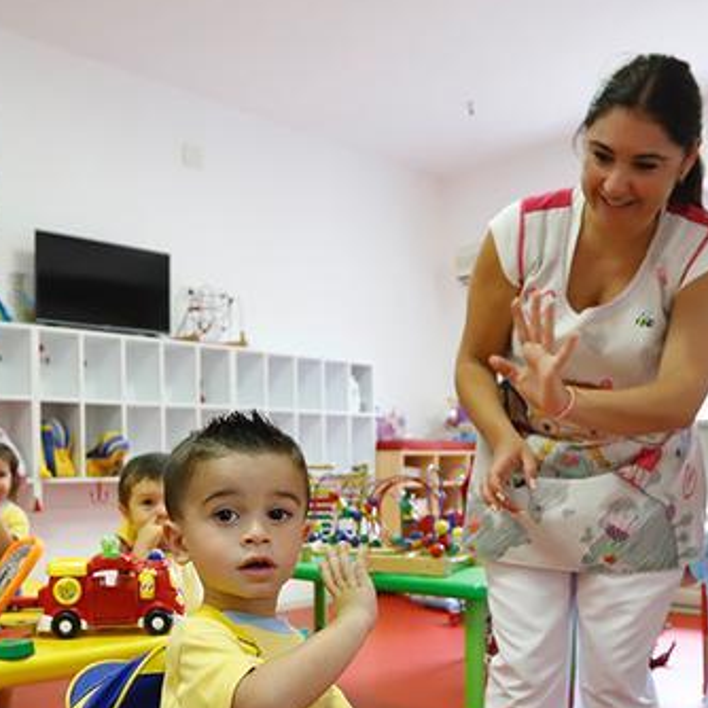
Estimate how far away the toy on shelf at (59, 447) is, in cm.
470.7
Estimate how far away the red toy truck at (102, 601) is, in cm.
172.0
